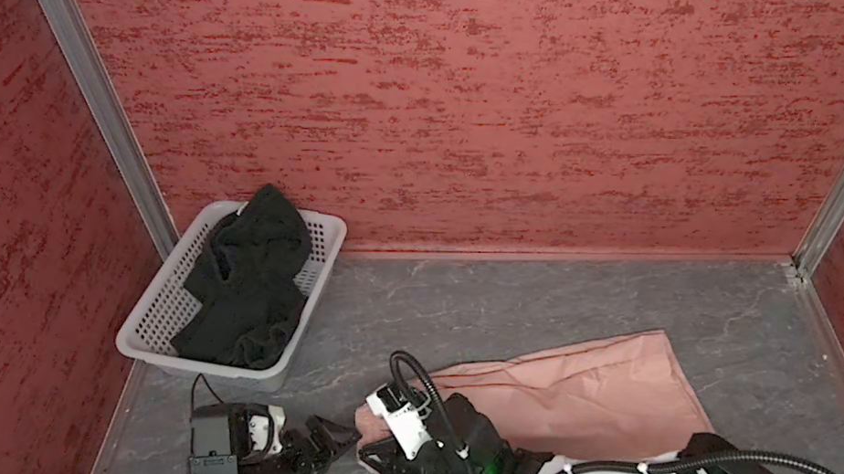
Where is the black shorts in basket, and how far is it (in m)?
(258, 251), 1.108 m
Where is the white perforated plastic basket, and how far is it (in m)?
(324, 232), 1.163 m
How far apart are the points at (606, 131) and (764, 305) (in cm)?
42.9
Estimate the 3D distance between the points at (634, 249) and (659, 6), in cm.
46.9
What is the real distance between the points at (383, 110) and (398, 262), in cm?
30.2
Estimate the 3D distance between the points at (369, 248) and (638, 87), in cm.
56.2
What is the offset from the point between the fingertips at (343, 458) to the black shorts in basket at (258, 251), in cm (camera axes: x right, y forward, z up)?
-17.8, 19.8, 30.5
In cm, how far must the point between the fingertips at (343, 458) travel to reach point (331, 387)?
16.7
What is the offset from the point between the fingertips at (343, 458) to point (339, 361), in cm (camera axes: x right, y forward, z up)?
-4.1, 18.3, 12.2
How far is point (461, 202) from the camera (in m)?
1.175
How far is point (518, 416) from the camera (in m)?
0.961
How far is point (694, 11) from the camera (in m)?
0.905
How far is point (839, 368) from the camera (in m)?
1.147
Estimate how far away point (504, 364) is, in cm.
104.8
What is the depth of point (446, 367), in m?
1.044
